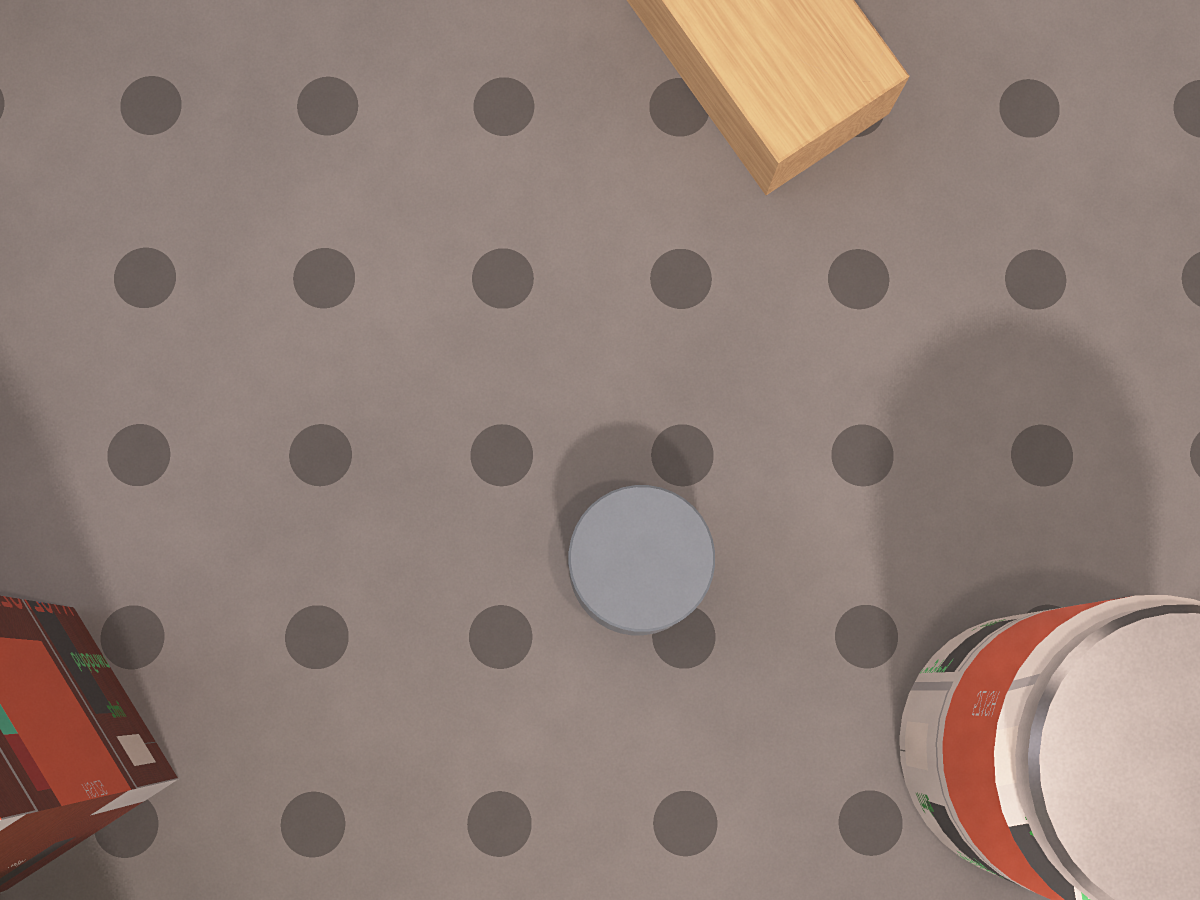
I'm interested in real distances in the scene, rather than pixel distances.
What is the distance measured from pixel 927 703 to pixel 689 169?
0.589 feet

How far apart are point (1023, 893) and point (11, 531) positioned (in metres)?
0.320

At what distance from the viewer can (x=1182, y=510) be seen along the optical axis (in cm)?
53.0

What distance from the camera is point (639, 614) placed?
0.486m

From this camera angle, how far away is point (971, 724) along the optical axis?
1.391ft

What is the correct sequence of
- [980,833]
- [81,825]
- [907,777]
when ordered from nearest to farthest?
[980,833] → [81,825] → [907,777]

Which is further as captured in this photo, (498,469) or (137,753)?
(498,469)

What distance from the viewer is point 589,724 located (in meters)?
0.518

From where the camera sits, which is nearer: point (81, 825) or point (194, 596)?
point (81, 825)

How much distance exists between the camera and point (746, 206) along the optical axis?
0.541m

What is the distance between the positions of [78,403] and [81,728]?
120 millimetres

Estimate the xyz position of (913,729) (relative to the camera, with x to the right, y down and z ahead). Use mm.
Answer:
(89, 79, 494)

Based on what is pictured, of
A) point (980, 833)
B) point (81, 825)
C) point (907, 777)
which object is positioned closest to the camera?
point (980, 833)

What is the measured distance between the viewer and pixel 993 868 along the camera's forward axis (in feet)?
1.506

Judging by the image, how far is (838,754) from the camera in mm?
518

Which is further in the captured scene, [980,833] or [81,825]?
[81,825]

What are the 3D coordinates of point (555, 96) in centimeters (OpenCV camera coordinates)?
(-1.4, -11.1, 54.5)

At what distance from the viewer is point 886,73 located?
51.0 cm

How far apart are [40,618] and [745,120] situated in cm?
24.5

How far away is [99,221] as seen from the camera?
1.762 ft

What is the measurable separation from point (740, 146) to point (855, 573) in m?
0.135

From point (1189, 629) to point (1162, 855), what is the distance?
0.161 feet

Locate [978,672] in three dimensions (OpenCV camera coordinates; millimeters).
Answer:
(96, 56, 439)
